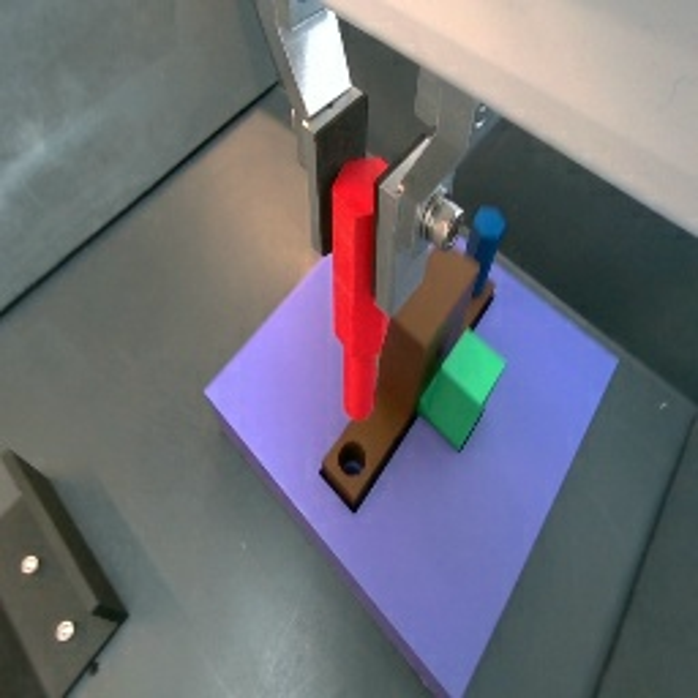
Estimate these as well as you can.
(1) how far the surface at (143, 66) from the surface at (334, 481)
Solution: About 16.2 inches
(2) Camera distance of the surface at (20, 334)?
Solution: About 16.0 inches
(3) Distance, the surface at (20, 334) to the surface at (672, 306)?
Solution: About 23.3 inches
